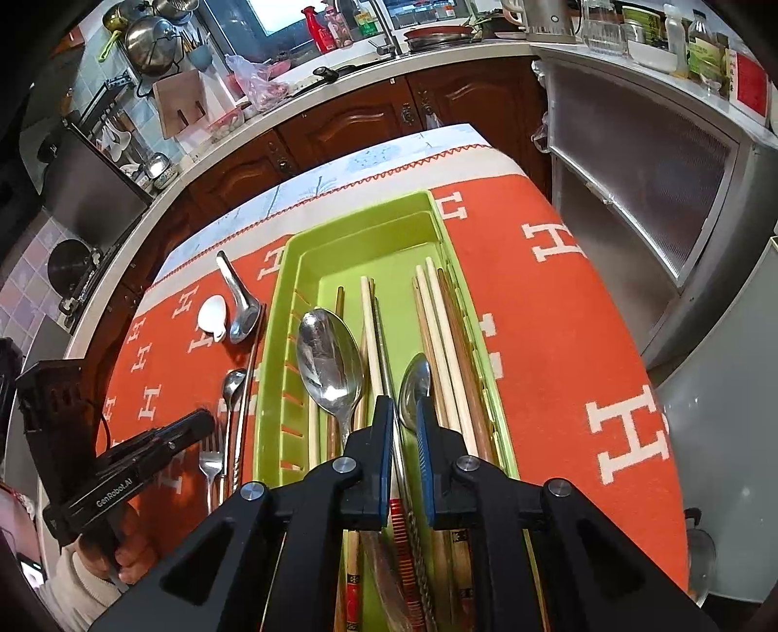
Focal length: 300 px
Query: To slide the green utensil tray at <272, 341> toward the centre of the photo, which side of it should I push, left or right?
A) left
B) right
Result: A
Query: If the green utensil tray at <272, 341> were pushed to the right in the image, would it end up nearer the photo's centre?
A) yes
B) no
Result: A
